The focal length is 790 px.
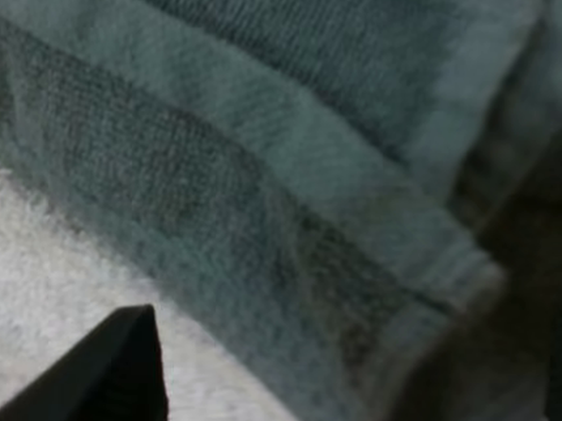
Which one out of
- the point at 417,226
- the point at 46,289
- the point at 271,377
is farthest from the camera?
the point at 46,289

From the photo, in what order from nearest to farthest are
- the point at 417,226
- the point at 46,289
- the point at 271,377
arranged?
1. the point at 417,226
2. the point at 271,377
3. the point at 46,289

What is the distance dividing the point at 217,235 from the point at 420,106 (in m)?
0.047

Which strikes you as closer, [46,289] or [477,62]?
[477,62]

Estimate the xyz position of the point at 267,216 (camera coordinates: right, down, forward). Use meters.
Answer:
(-0.003, 0.001, 0.147)

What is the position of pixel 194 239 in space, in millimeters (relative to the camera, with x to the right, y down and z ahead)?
(-18, 6, 162)

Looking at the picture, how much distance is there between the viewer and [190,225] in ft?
0.547

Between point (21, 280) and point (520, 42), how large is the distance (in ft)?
0.531

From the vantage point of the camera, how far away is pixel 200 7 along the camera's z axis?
186 mm

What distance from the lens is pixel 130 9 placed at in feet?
0.627

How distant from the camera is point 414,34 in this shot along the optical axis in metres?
0.164

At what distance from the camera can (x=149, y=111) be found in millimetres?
190

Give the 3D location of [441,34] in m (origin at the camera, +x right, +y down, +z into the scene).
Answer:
(0.033, -0.036, 0.161)

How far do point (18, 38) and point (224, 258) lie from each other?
0.304 feet

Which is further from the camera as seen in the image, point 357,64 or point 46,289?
point 46,289

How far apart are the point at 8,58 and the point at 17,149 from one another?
25 millimetres

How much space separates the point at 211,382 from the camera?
0.216m

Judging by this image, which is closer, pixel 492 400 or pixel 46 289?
pixel 492 400

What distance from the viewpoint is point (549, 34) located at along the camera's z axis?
0.499 ft

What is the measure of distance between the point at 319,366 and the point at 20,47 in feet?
0.384

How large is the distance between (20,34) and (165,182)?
0.058m

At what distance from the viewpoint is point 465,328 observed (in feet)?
0.433

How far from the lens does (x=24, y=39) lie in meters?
0.205
